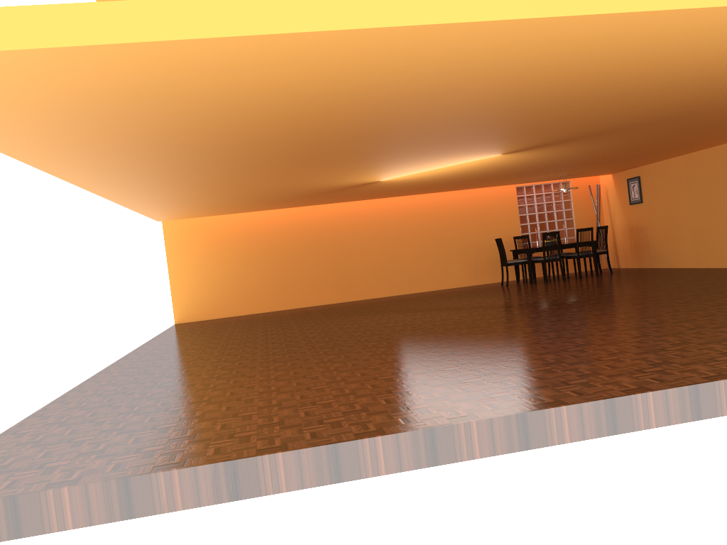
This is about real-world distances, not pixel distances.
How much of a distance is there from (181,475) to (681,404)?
223 centimetres

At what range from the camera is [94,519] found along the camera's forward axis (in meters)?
2.49

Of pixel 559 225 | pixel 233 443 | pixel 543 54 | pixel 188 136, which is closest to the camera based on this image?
pixel 233 443

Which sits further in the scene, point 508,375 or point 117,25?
point 508,375

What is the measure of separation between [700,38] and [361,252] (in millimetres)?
8029

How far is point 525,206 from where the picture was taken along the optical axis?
11635 mm

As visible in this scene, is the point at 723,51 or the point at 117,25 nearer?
the point at 117,25

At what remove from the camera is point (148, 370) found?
5.50 metres

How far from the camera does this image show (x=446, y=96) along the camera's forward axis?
402 cm

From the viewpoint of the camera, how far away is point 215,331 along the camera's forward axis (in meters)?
8.38

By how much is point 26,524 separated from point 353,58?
2441mm

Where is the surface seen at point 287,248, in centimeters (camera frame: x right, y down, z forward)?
(-133, -41, 1094)

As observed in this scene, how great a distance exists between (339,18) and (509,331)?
331cm

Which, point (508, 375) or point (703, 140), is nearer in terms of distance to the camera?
point (508, 375)

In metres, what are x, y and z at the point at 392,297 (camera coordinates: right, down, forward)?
(0.51, 0.43, 10.84)

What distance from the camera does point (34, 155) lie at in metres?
4.31

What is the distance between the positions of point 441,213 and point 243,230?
139 inches

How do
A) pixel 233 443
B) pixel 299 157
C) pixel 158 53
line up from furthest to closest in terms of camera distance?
1. pixel 299 157
2. pixel 233 443
3. pixel 158 53

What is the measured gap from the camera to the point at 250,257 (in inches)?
427

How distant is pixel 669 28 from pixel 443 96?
1341mm

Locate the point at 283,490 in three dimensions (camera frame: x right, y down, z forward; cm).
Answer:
(-33, 90, 260)

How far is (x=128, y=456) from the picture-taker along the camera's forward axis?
281cm

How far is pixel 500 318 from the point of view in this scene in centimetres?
616
